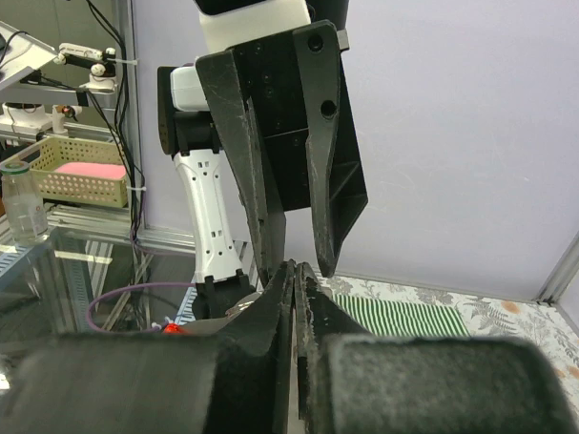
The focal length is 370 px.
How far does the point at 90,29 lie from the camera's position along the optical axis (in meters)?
2.066

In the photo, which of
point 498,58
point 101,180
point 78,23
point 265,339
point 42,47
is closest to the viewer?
point 265,339

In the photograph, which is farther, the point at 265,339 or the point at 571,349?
the point at 571,349

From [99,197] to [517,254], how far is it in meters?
1.018

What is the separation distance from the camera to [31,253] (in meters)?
0.765

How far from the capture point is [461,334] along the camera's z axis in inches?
28.38

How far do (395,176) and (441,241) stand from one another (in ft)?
0.678

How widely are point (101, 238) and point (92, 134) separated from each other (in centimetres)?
58.1

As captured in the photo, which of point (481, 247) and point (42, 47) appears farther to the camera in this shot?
point (481, 247)

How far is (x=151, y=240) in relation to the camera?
85.8 centimetres

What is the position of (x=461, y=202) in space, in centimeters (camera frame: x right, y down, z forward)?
(37.9, -3.2, 81.3)

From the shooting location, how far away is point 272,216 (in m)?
0.187

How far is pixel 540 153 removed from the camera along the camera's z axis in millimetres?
748

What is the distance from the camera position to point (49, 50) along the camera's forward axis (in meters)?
0.550

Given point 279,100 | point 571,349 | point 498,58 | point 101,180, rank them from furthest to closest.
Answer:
point 101,180
point 571,349
point 498,58
point 279,100

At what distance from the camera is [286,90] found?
198 millimetres

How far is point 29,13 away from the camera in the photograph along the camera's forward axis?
206.1 cm

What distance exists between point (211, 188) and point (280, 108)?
1.215 feet

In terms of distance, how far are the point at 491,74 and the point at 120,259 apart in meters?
0.828

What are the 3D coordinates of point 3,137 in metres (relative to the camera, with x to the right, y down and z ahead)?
(-0.908, -0.251, 1.197)

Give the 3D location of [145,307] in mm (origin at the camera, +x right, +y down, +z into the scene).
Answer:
(-265, 167, 688)

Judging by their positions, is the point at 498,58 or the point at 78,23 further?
the point at 78,23

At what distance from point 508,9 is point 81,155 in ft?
3.586
